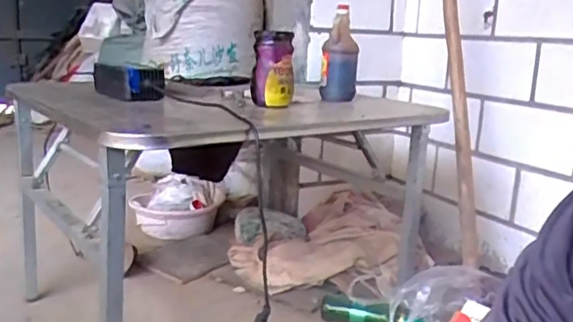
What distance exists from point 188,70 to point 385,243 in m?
1.212

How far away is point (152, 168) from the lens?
2.349 metres

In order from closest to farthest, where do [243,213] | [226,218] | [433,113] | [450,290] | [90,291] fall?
1. [433,113]
2. [450,290]
3. [90,291]
4. [243,213]
5. [226,218]

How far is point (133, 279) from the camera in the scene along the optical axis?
1.549 meters

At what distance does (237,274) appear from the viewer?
1626mm

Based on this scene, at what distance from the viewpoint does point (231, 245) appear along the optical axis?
5.689 ft

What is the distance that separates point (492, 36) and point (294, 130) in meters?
0.746

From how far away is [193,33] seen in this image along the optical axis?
2.017 m

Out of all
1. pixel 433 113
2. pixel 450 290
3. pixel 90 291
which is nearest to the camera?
pixel 433 113

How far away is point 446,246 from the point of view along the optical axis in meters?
1.756

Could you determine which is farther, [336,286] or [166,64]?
[166,64]

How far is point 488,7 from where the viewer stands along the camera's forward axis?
140.4 cm

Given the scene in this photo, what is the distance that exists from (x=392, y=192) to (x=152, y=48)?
112.8 cm

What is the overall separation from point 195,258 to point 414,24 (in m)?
0.974

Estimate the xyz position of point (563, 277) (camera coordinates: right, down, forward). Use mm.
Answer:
(109, 46, 223)

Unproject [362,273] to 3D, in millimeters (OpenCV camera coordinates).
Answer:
(197, 292, 1470)

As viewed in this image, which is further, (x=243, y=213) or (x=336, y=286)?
(x=243, y=213)

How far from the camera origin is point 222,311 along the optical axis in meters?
1.435

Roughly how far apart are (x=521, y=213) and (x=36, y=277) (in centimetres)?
121.7

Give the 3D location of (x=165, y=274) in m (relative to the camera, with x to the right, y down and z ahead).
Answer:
(-0.346, 0.324, 1.621)

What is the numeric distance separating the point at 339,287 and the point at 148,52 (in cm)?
113.3

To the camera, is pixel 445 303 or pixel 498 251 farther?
pixel 498 251

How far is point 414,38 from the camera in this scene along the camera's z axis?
5.550ft
